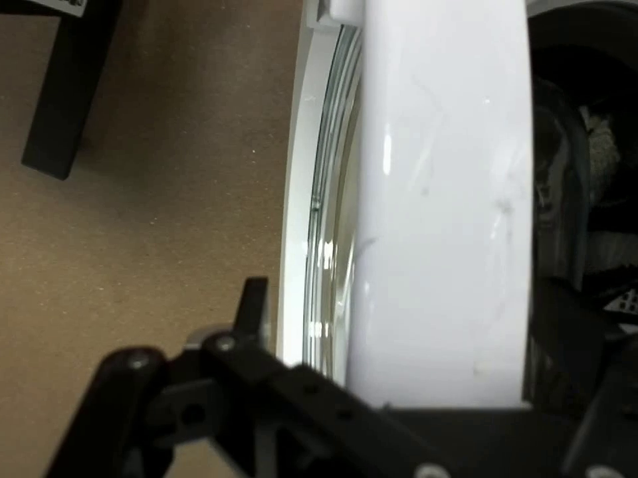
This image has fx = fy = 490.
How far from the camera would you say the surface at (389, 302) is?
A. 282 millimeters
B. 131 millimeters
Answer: B
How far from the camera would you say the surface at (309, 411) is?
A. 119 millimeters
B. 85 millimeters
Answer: B
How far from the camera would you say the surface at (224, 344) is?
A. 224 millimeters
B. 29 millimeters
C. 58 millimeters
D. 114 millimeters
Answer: D
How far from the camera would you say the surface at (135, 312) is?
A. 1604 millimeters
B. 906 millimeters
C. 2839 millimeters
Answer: B
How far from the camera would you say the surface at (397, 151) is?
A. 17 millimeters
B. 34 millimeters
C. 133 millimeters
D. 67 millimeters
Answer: C
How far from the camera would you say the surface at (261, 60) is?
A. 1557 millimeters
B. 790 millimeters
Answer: B
